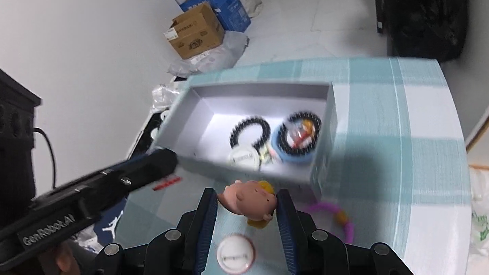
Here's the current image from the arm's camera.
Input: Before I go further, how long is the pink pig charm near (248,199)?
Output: 3.0 cm
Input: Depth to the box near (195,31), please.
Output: 96.7 cm
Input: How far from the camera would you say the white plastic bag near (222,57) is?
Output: 102.2 cm
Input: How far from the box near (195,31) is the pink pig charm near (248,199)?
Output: 108.3 cm
